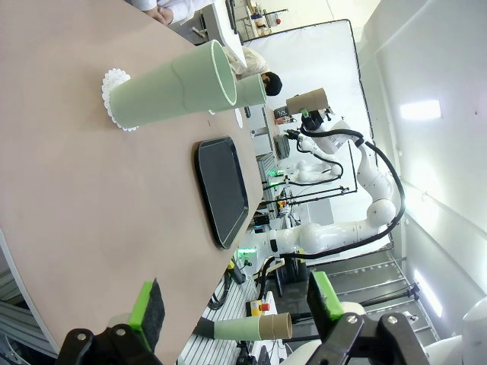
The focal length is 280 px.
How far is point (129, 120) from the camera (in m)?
0.337
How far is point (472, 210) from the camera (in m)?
2.173
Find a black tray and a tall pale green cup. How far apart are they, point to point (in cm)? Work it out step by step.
Black tray: at (217, 165), depth ≈ 75.2 cm
Tall pale green cup: at (195, 83), depth ≈ 28.8 cm
Offset in the image plane ≈ 5.4 cm
Depth offset = 75.2 - 28.8 = 46.4 cm
Total distance = √(offset in the image plane² + depth offset²) = √(5.4² + 46.4²) = 46.7 cm
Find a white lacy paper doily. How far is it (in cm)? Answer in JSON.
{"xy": [116, 76], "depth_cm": 35.4}
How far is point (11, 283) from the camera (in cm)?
19.0
